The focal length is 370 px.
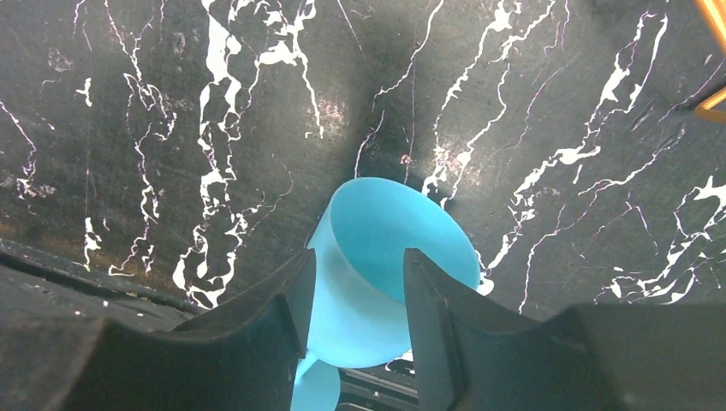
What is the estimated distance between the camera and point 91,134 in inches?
8.57

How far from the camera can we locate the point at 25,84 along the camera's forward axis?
0.680 feet

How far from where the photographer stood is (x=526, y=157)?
203mm

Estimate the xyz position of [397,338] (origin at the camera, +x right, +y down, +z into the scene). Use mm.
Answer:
(15, 55, 159)

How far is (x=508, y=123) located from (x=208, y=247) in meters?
0.20

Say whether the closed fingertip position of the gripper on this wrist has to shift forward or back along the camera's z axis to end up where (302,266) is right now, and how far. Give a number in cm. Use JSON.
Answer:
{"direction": "back", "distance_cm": 2.6}

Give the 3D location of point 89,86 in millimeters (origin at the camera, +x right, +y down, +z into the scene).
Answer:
(-153, -68, 205)

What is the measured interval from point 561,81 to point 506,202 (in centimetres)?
7.0

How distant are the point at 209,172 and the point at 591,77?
21.4 cm

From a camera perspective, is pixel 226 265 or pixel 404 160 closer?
pixel 404 160

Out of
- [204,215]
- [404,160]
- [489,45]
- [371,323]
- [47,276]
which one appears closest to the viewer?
[371,323]

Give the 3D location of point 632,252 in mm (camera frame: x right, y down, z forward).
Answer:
(164, 26, 224)

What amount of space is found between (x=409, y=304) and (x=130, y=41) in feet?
0.64

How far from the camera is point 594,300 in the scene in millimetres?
242

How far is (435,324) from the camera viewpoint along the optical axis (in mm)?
88

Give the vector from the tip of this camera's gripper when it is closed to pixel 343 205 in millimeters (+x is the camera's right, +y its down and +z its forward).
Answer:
(-1, -19, 25)

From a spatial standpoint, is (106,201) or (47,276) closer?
(106,201)

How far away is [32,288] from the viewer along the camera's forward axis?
0.28 metres

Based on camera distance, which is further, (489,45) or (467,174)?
(467,174)

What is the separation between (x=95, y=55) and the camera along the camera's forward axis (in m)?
0.20

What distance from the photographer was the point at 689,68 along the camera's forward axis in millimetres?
176

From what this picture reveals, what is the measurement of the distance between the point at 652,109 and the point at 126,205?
1.015ft

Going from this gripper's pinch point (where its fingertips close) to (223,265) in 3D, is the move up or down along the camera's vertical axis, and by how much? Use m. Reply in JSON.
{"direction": "down", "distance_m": 0.021}

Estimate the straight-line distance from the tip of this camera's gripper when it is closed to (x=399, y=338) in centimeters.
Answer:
4.5

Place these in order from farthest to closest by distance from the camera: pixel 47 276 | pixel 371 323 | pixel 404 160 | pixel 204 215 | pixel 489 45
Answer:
pixel 47 276 > pixel 204 215 > pixel 404 160 > pixel 489 45 > pixel 371 323

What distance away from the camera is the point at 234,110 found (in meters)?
0.20

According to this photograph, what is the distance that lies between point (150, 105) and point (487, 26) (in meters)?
0.18
